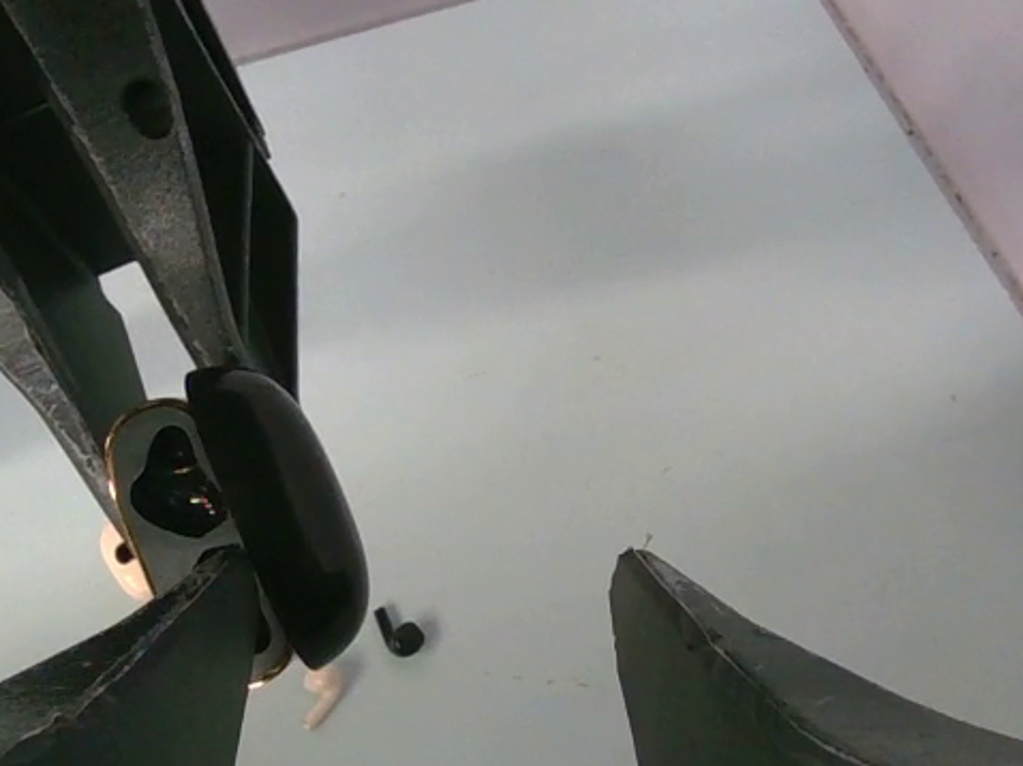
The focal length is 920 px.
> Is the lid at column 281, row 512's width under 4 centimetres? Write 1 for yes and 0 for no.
1
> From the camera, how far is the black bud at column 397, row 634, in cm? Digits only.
45
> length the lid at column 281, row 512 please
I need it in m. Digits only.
0.05
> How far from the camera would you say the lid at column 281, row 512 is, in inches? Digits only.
6
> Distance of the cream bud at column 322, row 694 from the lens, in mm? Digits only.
450
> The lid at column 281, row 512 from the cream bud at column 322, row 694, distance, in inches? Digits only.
13
